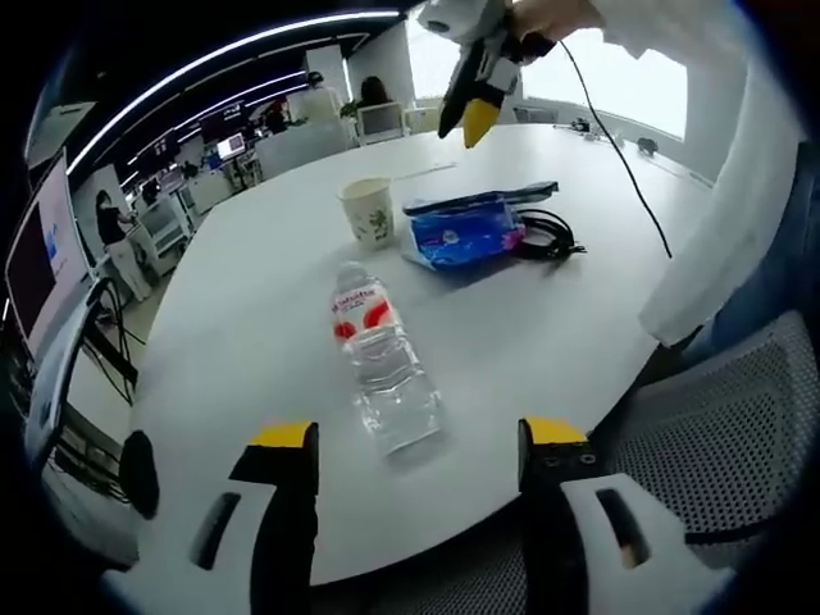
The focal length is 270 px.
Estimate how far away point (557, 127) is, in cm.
117.5
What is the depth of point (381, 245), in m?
0.35
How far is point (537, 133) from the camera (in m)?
0.95
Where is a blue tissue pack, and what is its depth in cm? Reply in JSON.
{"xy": [464, 228], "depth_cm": 30.7}
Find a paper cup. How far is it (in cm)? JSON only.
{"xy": [368, 209], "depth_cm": 30.6}
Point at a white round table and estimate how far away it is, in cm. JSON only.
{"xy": [256, 295], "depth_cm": 31.9}
